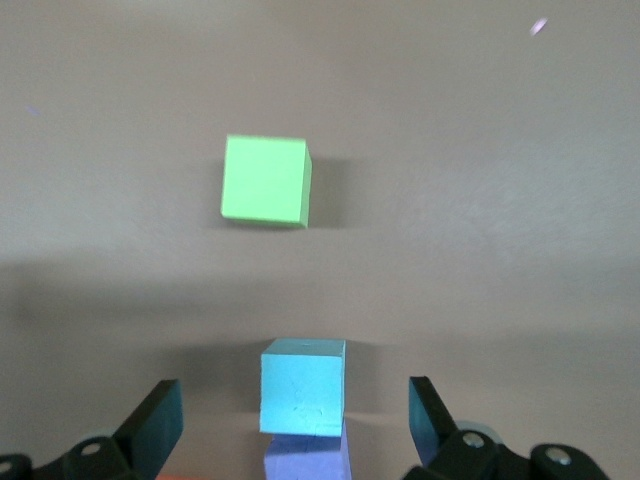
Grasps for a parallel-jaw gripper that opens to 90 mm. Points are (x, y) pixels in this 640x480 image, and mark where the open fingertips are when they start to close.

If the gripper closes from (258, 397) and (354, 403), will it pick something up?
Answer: Yes

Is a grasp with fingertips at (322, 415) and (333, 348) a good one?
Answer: No

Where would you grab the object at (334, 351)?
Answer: [[256, 378], [354, 383]]

